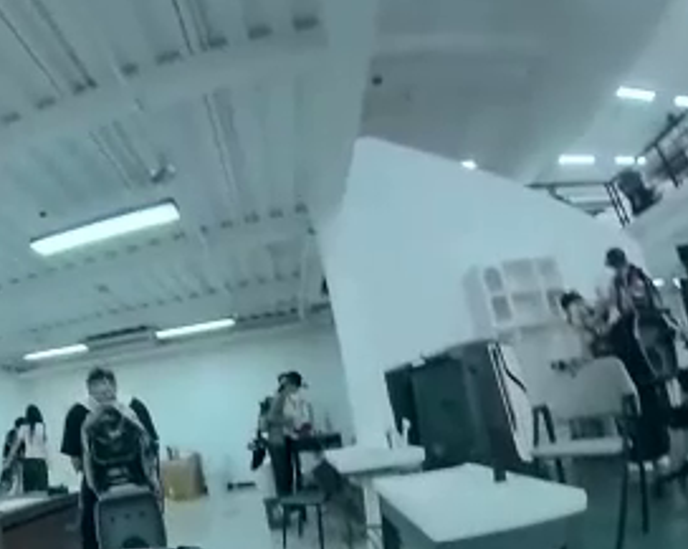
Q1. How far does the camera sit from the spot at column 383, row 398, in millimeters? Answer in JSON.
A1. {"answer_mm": 2839}

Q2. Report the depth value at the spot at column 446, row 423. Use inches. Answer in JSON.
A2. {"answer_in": 102}

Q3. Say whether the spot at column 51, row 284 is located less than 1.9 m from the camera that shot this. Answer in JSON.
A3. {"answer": false}

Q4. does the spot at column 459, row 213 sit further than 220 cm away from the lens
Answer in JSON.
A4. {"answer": true}

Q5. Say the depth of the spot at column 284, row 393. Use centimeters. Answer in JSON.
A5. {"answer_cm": 406}

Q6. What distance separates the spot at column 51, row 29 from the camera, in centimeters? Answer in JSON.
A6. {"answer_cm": 137}

